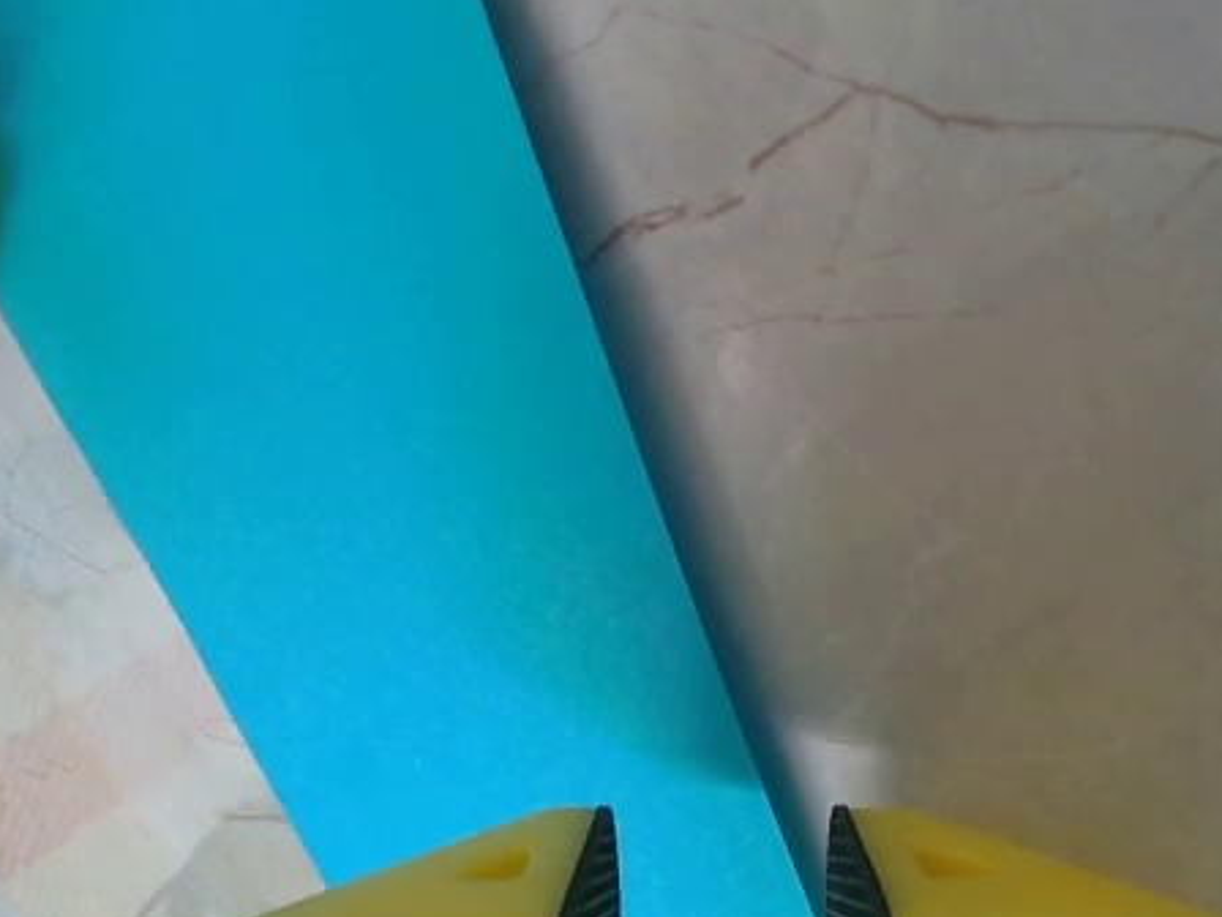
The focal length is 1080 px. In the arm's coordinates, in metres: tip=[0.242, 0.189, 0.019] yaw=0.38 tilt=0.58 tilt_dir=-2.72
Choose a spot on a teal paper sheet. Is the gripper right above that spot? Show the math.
Teal paper sheet: pixel (181, 28)
Going straight down, the gripper lands at: (790, 777)
Gap right in the picture ≈ -0.067 m
Gap up in the picture ≈ 0.063 m
Picture right, in the arm's axes = (cos(yaw), sin(yaw)) = (cos(0.38), sin(0.38)) = (0.929, 0.371)
Picture up, in the arm's axes = (-sin(yaw), cos(yaw)) = (-0.371, 0.929)
Move = gap right × picture right + gap up × picture up = -0.067 × (0.929, 0.371) + 0.063 × (-0.371, 0.929) = (-0.086, 0.034) m
Target = tip + move = (0.242, 0.189) + (-0.086, 0.034) = (0.156, 0.223) m
Distance to move = √((-0.086)² + 0.034²) = 0.092 m
Lined up (within 0.02 m)? 0.092 ≥ 0.02, so no
